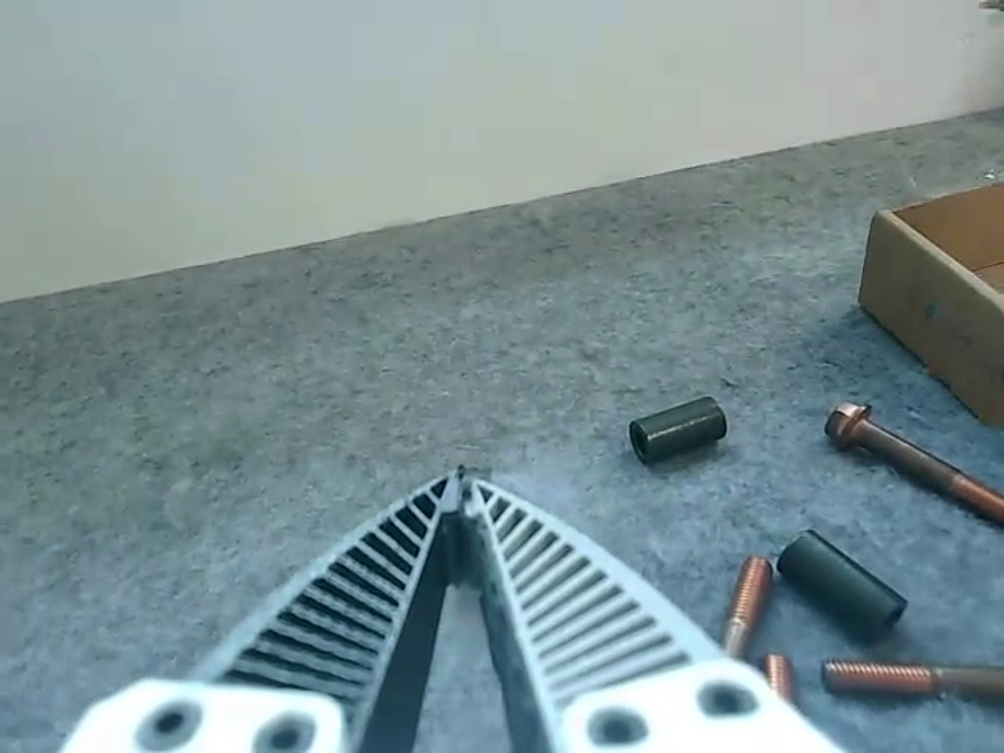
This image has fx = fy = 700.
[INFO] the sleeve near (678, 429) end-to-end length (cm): 4
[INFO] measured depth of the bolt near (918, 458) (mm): 257
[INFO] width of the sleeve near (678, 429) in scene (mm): 17
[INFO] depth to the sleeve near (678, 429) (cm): 27
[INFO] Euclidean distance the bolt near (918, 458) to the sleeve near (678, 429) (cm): 8
